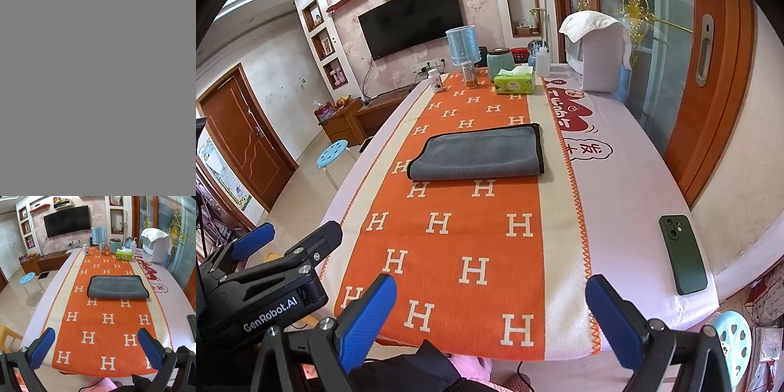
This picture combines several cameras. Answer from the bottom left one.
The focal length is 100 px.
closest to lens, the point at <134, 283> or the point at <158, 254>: the point at <134, 283>
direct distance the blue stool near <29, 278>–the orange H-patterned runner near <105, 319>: 145.1 cm
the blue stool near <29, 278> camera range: 126.0 cm
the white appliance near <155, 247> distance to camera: 62.8 cm
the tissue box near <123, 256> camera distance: 72.9 cm
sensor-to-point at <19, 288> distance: 192.2 cm
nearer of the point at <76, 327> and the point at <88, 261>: the point at <76, 327>
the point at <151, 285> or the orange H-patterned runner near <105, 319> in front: the orange H-patterned runner near <105, 319>
